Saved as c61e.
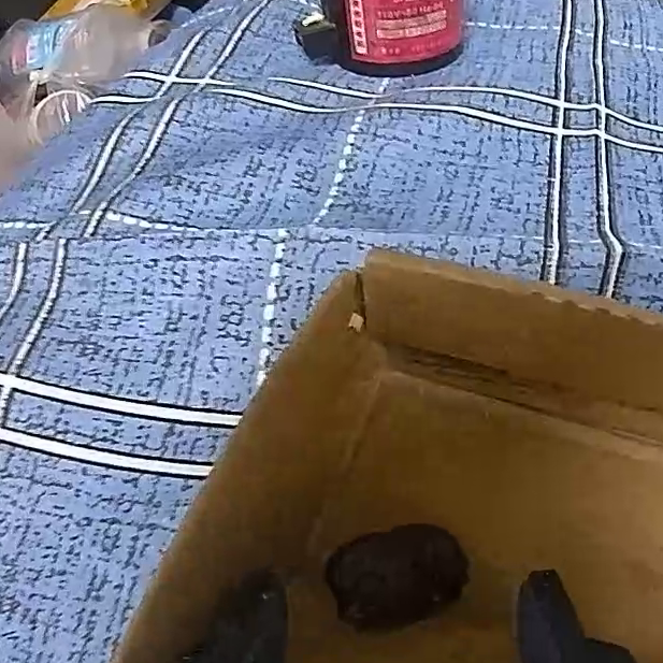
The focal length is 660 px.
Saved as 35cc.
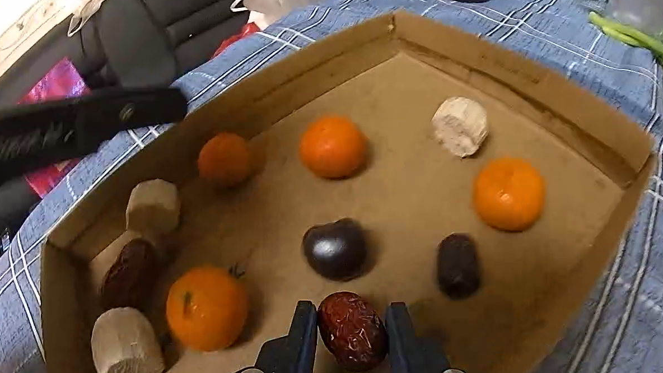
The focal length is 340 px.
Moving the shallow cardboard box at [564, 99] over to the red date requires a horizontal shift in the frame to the left.
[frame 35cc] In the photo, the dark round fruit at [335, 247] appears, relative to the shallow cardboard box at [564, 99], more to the left.
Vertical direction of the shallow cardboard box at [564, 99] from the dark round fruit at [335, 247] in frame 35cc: up
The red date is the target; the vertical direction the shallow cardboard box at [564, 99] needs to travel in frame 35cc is down.
